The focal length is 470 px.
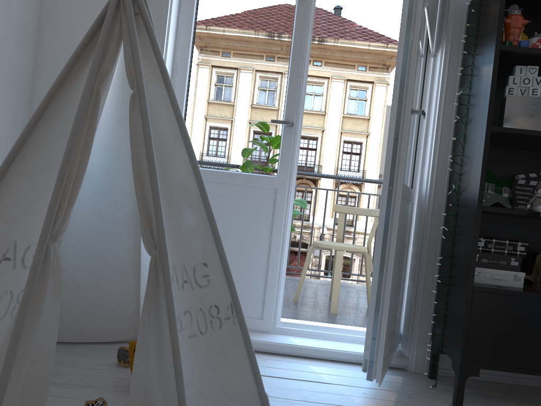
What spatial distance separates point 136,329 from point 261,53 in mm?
1437

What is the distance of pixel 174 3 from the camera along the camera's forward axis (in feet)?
7.26

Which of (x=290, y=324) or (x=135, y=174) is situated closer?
(x=135, y=174)

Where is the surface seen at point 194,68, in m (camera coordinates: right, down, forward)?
(-0.38, -0.68, 2.33)

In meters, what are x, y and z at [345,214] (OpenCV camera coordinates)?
(0.70, 0.07, 4.36)

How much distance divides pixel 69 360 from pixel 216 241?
0.83 metres

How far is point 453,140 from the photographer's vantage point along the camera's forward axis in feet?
6.88

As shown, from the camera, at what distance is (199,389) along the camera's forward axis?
131cm

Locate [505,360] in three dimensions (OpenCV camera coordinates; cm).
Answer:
(88, 58, 176)

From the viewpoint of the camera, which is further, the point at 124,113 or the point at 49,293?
the point at 124,113

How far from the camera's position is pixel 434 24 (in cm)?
212

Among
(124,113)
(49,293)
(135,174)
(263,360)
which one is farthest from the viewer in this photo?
(263,360)

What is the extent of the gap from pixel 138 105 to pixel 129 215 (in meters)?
0.60

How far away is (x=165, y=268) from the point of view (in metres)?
1.24

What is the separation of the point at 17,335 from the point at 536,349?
1.73 meters

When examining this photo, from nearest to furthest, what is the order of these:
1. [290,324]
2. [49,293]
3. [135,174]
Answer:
[49,293] → [135,174] → [290,324]

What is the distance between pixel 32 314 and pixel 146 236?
1.12ft

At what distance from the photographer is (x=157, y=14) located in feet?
7.08

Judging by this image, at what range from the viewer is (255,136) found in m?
2.32

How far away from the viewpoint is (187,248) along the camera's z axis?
1453mm

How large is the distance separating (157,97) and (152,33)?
0.66 ft

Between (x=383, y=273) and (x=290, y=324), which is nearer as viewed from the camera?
(x=383, y=273)

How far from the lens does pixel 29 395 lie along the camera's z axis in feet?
3.96
